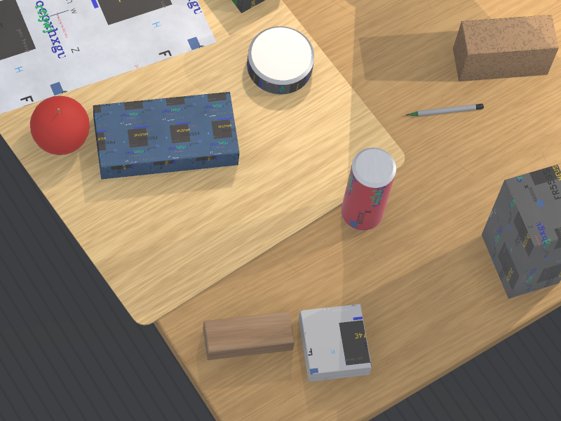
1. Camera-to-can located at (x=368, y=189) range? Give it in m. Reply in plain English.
The can located at (x=368, y=189) sits 2.25 meters from the camera.
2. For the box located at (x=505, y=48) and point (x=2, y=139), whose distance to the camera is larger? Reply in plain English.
When the box located at (x=505, y=48) and point (x=2, y=139) are compared by camera distance, the farther is point (x=2, y=139).
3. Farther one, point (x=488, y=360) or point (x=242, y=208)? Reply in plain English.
Of point (x=488, y=360) and point (x=242, y=208), the camera is farther from point (x=488, y=360).
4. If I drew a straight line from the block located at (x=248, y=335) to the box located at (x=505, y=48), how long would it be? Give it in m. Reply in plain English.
As the crow flies, the block located at (x=248, y=335) to the box located at (x=505, y=48) is 0.50 meters.
